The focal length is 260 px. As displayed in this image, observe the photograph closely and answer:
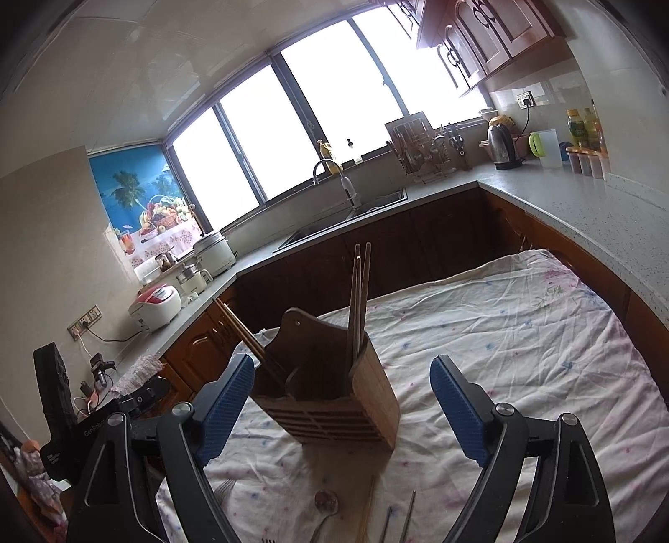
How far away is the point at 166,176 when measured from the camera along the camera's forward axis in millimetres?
1777

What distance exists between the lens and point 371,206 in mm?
1370

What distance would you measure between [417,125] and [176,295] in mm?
1640

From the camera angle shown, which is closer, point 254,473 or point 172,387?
point 254,473

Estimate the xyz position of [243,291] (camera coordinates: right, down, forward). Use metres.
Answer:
(-0.561, 0.033, 1.433)

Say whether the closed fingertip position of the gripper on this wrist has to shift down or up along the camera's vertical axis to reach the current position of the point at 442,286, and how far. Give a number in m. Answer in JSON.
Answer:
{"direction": "up", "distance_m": 0.036}

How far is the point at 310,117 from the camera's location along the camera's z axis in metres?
1.65

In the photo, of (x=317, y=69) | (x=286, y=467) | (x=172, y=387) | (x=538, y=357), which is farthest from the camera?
(x=317, y=69)

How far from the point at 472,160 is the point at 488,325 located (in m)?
1.34

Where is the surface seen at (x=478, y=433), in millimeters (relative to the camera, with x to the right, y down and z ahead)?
(44, 47, 64)

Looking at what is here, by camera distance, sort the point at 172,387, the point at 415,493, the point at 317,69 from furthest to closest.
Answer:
the point at 317,69 > the point at 172,387 > the point at 415,493

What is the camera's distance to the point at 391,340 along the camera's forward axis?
1.374ft

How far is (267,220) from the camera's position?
1.91 metres

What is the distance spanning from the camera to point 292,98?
1.60 metres

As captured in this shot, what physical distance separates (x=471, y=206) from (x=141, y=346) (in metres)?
1.72

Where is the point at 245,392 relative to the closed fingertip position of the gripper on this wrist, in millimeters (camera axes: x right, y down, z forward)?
(-44, 12, -25)

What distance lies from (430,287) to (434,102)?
1666 millimetres

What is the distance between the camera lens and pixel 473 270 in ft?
1.46

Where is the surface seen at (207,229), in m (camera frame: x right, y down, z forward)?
(-1.248, -0.529, 2.160)

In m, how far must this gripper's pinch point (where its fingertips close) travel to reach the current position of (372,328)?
0.34

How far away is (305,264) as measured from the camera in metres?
1.31

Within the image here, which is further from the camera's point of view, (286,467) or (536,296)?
(536,296)

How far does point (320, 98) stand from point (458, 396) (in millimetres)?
2106

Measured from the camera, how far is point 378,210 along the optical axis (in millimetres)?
1159

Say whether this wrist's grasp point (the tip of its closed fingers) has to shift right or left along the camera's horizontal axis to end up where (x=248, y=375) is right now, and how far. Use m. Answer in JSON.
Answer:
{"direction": "left", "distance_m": 0.044}

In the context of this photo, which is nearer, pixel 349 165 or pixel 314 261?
pixel 314 261

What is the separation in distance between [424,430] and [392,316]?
24.2cm
